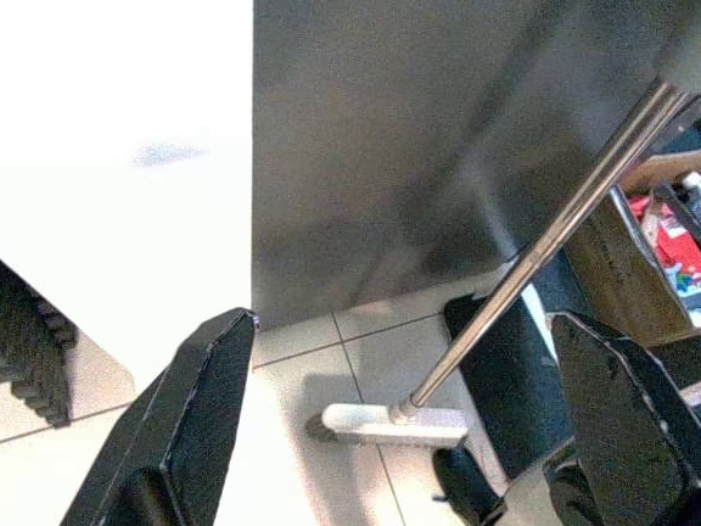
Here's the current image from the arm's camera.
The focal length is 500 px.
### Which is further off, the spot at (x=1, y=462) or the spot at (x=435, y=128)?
spot at (x=1, y=462)

